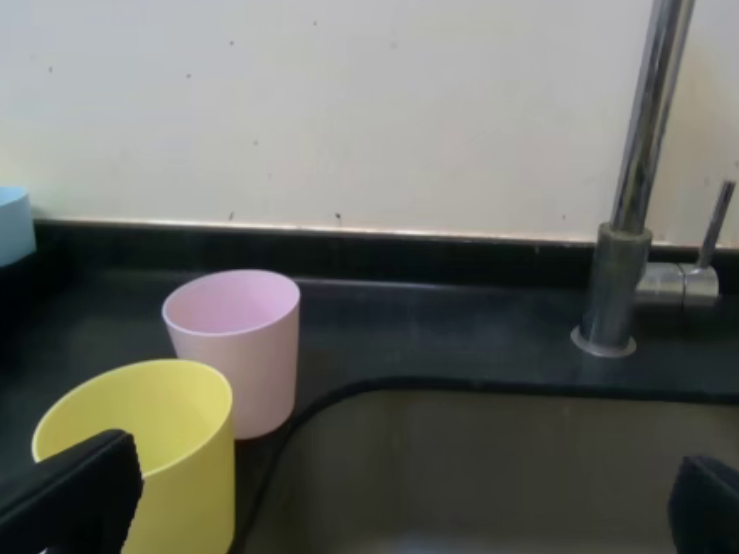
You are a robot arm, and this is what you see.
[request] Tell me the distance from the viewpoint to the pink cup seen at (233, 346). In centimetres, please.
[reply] 29.8cm.
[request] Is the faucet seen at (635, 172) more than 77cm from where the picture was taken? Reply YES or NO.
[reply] NO.
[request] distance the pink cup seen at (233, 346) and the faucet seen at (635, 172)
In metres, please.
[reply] 0.283m.
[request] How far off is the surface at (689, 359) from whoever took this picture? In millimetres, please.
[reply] 398mm.
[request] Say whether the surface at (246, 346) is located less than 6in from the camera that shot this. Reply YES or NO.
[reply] NO.
